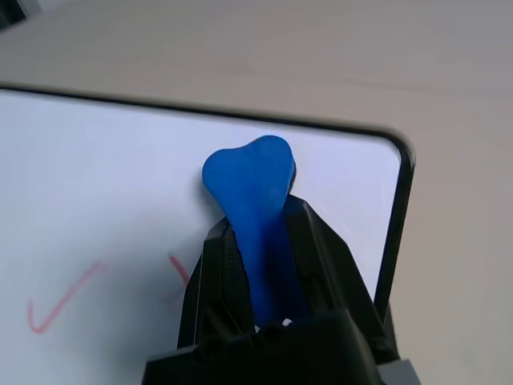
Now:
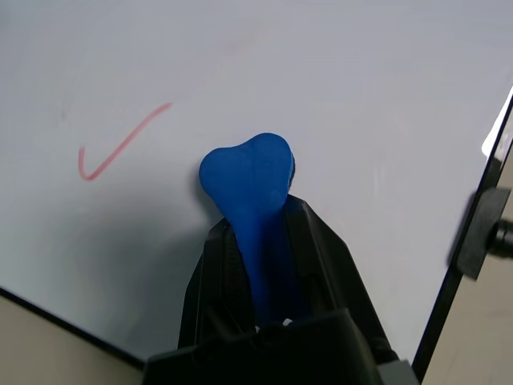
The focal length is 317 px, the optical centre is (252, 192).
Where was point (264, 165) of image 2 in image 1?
moved
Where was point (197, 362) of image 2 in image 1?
on the gripper
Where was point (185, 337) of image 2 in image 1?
on the gripper
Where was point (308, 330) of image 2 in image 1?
on the gripper
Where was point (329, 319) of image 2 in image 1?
on the gripper
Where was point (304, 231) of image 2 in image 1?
on the gripper
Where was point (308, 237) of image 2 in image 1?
on the gripper
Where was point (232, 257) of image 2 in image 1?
on the gripper
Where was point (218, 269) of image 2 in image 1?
on the gripper
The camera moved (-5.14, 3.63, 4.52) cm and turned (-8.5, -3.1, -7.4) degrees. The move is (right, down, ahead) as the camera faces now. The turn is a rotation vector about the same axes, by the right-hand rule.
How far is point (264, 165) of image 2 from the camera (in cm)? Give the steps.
Same point in image 1: it moved, so can't triangulate
Depth ~ 12.8 cm
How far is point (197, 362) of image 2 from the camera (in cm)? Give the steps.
Same point in image 1: it moves with the camera, so can't triangulate
Depth ~ 6.5 cm
